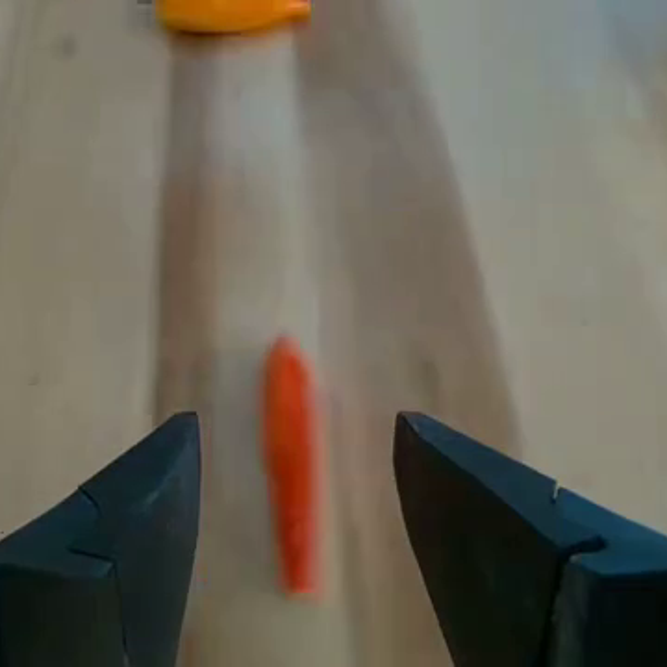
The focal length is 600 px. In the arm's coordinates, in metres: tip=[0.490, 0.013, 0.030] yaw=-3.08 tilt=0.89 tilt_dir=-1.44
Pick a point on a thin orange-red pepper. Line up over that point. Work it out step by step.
Thin orange-red pepper: at (288, 465)
Where the gripper would land: (309, 478)
Error right in the picture ≈ -0.005 m
Error up in the picture ≈ 0.003 m
Picture right, in the arm's axes = (cos(yaw), sin(yaw)) = (cos(-3.08), sin(-3.08)) = (-0.998, -0.062)
Picture up, in the arm's axes = (-sin(yaw), cos(yaw)) = (0.062, -0.998)
Move = error right × picture right + error up × picture up = -0.005 × (-0.998, -0.062) + 0.003 × (0.062, -0.998) = (0.005, -0.003) m
New position = tip + move = (0.490, 0.013) + (0.005, -0.003) = (0.495, 0.010) m
Length of the move = √(0.005² + (-0.003)²) = 0.006 m
Already lined up (within 0.02 m)? 0.006 < 0.02, so yes
